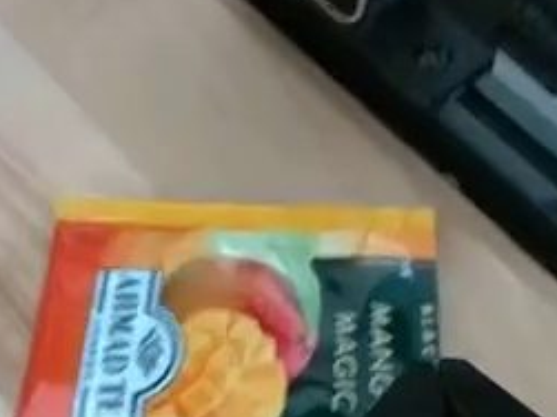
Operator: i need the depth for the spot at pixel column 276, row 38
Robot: approx. 7.1 inches
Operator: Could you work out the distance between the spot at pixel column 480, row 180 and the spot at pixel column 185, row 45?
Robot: approx. 3.1 inches
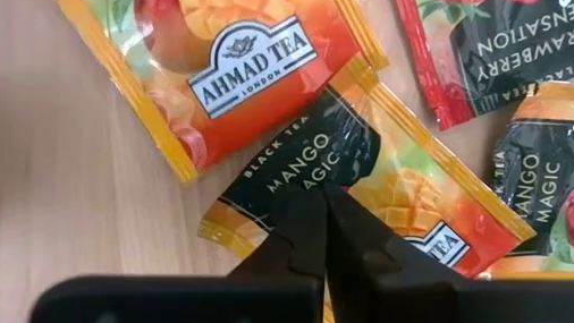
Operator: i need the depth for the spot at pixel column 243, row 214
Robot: approx. 3.7 inches
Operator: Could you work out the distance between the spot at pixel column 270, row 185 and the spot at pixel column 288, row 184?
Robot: approx. 0.2 inches
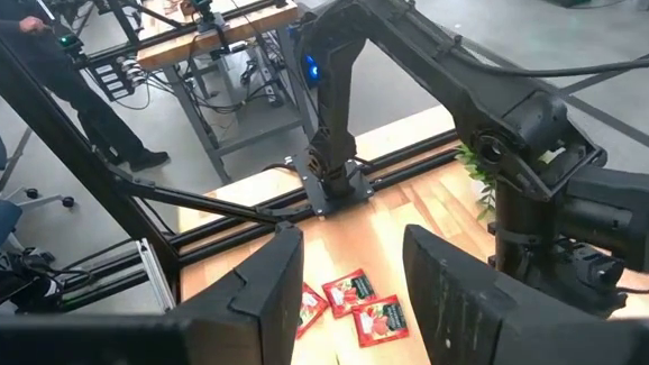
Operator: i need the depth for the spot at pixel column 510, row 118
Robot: approx. 11.8 inches
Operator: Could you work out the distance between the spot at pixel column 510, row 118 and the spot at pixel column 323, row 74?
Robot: approx. 10.6 inches
